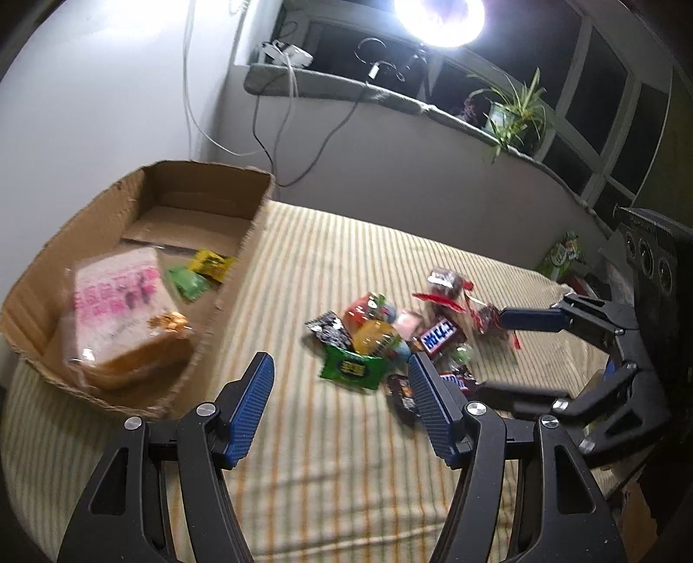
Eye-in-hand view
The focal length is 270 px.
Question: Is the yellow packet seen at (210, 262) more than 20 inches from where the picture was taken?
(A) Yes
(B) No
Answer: (B) No

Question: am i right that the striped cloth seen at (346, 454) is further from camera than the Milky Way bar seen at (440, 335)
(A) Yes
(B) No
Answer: (B) No

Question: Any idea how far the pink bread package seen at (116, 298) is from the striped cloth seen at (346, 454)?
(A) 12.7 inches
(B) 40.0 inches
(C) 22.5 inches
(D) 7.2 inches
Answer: (D) 7.2 inches

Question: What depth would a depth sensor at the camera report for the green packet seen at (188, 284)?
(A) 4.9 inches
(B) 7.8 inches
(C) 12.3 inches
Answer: (B) 7.8 inches

